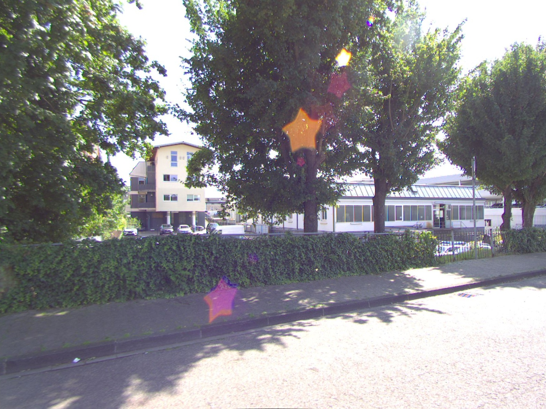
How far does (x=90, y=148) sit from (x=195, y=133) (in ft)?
9.36

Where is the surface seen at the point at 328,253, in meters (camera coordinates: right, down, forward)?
(1.30, 1.12, 7.92)

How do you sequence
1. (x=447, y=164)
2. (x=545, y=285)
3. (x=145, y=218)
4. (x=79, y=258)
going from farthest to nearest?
(x=145, y=218)
(x=447, y=164)
(x=545, y=285)
(x=79, y=258)

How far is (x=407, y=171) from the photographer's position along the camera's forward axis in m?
10.9

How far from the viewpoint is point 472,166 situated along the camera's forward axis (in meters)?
10.9

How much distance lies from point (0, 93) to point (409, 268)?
8.80 m

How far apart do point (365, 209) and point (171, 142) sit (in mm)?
35822

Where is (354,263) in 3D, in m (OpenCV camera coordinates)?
(2.03, 1.43, 8.36)

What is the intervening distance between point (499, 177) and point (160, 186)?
176 feet

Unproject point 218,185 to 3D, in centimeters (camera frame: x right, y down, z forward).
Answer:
(-168, -58, 1041)

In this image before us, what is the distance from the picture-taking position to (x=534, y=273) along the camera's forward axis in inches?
329

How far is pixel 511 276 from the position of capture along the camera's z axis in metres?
8.29

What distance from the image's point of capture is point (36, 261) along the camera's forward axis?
5.27 meters

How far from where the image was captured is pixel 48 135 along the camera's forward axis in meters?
5.91

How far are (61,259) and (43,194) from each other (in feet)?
7.40

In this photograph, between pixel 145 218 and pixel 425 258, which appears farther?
pixel 145 218

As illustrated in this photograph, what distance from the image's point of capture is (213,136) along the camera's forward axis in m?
11.7

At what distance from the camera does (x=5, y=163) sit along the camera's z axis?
5090 mm

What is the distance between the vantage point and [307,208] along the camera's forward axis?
8.76 meters

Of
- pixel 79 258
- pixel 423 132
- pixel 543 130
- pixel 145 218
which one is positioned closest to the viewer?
pixel 79 258

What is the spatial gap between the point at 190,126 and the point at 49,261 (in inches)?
212

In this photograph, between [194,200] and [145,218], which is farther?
[145,218]

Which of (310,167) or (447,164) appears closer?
(310,167)
